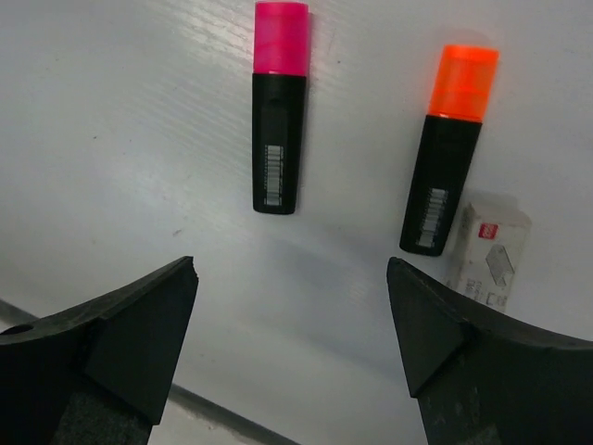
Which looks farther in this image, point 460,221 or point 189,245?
point 189,245

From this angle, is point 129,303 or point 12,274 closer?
point 129,303

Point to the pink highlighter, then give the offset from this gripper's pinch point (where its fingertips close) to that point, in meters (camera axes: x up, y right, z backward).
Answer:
(278, 120), offset (0.069, -0.007, -0.035)

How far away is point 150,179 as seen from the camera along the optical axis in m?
0.216

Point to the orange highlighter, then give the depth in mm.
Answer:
[447, 158], 179 mm

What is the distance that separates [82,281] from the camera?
24.2 cm

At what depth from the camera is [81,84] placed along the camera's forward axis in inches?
8.07

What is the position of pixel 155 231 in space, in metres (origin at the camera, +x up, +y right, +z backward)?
(-0.007, -0.093, -0.225)

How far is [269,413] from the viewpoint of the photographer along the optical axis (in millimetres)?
254

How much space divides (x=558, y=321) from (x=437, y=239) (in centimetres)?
9.2

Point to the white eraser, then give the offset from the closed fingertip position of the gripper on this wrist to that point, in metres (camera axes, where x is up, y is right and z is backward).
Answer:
(489, 252), offset (0.002, 0.102, -0.038)

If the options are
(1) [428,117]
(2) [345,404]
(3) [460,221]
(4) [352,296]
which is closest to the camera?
(1) [428,117]

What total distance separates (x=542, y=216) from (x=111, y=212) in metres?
0.251

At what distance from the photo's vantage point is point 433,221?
190 mm

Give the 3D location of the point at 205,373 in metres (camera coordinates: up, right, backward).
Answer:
(-0.106, -0.069, -0.251)

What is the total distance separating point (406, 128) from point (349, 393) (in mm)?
173

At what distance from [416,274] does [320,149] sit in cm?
10.1

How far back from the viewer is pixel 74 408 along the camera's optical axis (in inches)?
2.88

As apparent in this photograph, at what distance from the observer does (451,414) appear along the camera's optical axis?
83 mm

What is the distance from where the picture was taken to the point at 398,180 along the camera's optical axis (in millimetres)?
199

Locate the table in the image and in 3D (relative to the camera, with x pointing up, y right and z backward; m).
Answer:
[139,139], at (0.047, -0.096, -0.210)
